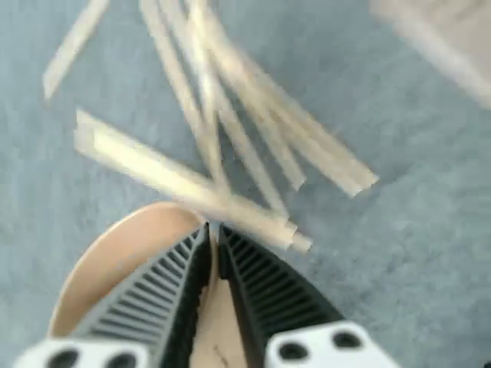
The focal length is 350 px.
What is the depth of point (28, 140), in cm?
28.3
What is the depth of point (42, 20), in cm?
28.0
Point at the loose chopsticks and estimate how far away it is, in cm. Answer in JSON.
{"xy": [176, 180], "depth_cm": 28.1}
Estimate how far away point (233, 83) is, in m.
0.279
